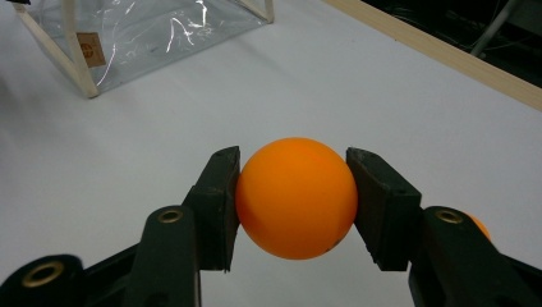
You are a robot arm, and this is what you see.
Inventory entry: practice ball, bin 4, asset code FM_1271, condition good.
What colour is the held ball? The held ball is orange.
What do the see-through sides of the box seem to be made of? They seem to be made of clear plastic.
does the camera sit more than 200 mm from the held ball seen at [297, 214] no
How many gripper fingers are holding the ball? Two fingers
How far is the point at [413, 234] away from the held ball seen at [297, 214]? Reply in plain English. 31 mm or so.
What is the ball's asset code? FM_1271
